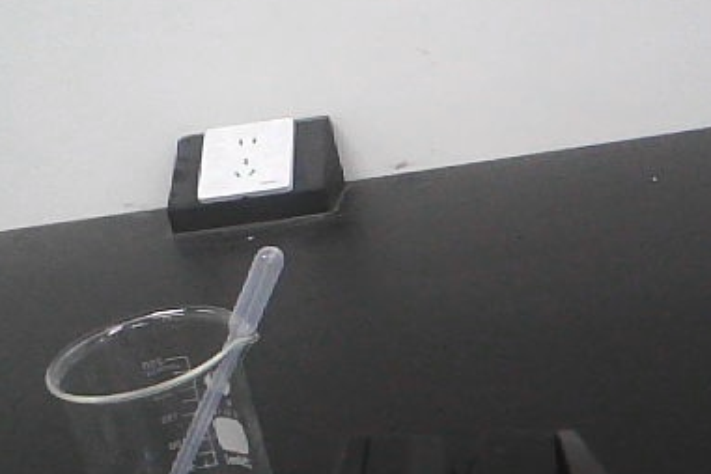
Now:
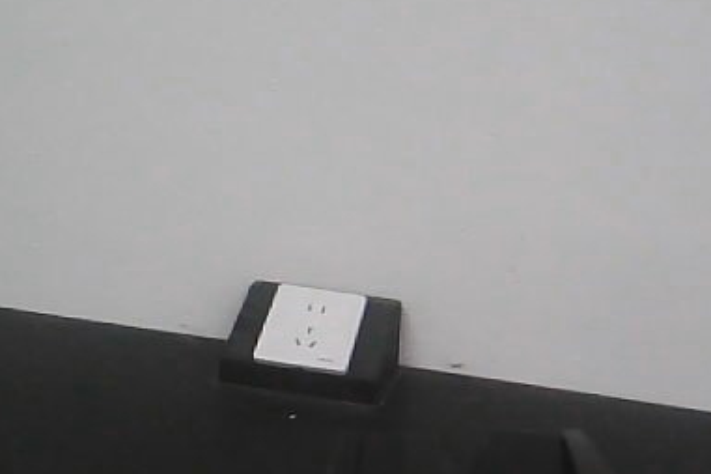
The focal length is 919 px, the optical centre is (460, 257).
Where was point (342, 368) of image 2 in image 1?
[286, 184]
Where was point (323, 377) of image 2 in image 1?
[271, 199]
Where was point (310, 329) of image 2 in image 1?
[247, 160]
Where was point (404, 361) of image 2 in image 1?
[348, 174]
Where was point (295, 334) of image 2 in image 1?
[233, 169]
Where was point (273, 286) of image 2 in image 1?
[199, 136]
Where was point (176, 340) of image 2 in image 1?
[124, 218]
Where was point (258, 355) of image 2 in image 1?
[202, 196]
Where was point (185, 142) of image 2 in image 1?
[69, 14]
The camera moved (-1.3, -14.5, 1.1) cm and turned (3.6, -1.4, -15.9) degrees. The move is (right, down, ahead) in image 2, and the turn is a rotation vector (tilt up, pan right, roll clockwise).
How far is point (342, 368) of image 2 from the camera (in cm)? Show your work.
Match in image 1: (286, 184)
Lens distortion: small
Corrected for the turn = (286, 184) rotated by (-3.6, 1.4, 15.9) degrees = (328, 200)
Shift in y = 200 - 368 = -168 px
Pixels from centre = 200 - 257 = -57 px
Depth = (focal length · move down - pixels from centre · move ahead) / shift = (919 · (-14.5) - (-57) · 1.1) / (-168) = (-13325.5 - (-62.7)) / (-168) = -13262.8 / (-168) = 78.9 cm
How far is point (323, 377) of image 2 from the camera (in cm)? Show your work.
Match in image 1: (271, 199)
Lens distortion: small
Corrected for the turn = (271, 199) rotated by (-3.6, 1.4, 15.9) degrees = (310, 210)
Shift in y = 210 - 377 = -167 px
Pixels from centre = 210 - 257 = -47 px
Depth = (focal length · move down - pixels from centre · move ahead) / shift = (919 · (-14.5) - (-47) · 1.1) / (-167) = (-13325.5 - (-51.7)) / (-167) = -13273.8 / (-167) = 79.5 cm
